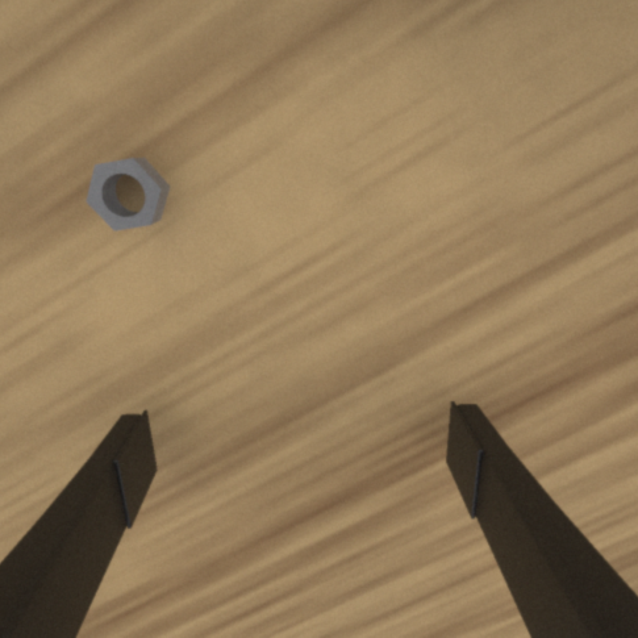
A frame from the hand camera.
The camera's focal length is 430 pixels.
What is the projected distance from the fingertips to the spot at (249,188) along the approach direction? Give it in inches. 0.2 in
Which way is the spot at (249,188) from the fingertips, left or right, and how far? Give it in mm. left: 10 mm
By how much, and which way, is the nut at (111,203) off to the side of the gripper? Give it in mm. left: 38 mm
